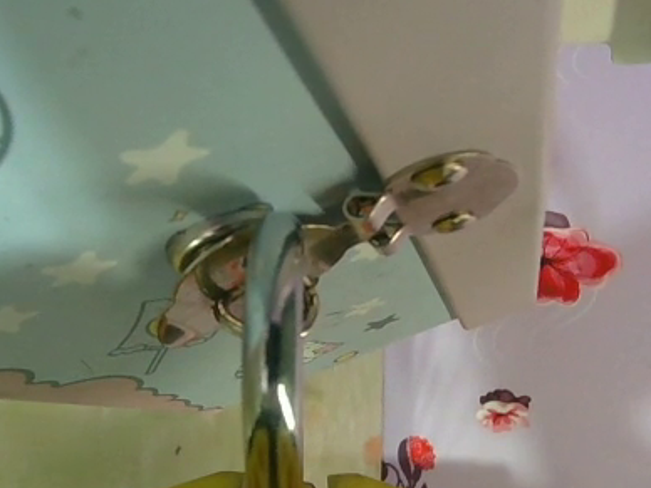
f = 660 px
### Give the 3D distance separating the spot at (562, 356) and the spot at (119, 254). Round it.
approx. 57 cm

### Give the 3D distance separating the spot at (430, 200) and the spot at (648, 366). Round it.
approx. 57 cm

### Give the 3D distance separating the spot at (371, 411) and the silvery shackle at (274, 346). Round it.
approx. 47 cm

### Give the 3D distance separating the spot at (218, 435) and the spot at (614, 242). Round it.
approx. 47 cm

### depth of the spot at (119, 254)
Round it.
approx. 8 cm

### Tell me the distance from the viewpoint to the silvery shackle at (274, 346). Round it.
approx. 6 cm

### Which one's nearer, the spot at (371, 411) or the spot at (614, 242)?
the spot at (371, 411)

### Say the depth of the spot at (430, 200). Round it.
approx. 7 cm

